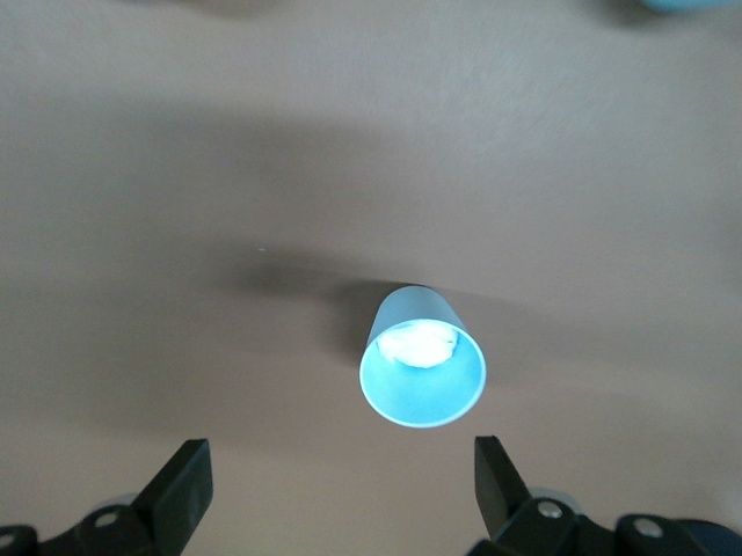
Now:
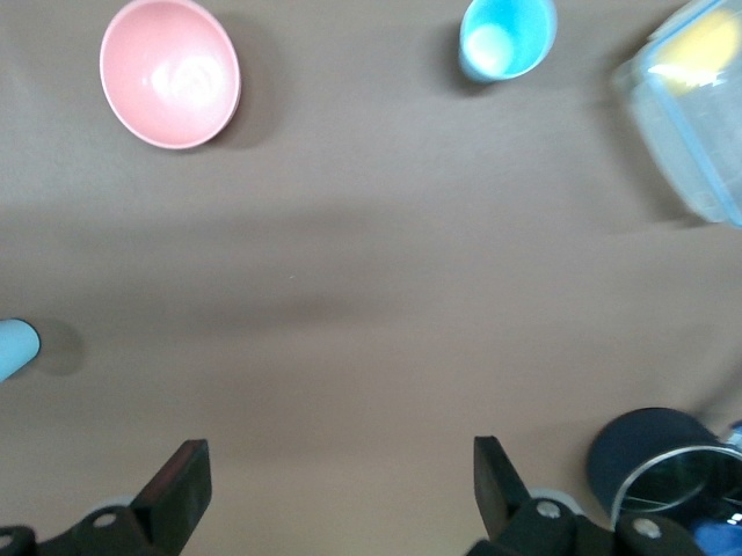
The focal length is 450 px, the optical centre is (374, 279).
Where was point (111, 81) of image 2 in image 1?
out of view
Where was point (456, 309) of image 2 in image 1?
[490, 351]
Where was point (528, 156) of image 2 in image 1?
[673, 153]
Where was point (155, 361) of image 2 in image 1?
[18, 327]
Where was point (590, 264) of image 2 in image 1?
[697, 332]
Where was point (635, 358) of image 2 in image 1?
[704, 462]
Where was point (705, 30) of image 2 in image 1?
out of view
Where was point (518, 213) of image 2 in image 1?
[627, 236]
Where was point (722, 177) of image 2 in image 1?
out of view
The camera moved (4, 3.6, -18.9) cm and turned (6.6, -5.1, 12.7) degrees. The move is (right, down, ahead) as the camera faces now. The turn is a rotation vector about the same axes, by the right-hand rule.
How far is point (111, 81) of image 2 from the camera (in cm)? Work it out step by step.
In image 1: out of view, so can't triangulate
Depth by eye ~ 43.1 cm
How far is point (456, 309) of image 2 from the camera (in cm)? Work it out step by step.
In image 1: (490, 351)
Lens distortion: small
Without the rotation = (490, 351) rotated by (-6.6, 5.1, -12.7) degrees = (556, 374)
Disparity in x = 556 - 456 = 100 px
Pixels from centre = 556 - 374 = 182 px
Depth = (focal length * move right - pixels from centre * move ahead) / disparity = (450 * 4 - 182 * (-18.9)) / 100 = (1800 - (-3439.8)) / 100 = 5239.8 / 100 = 52.4 cm
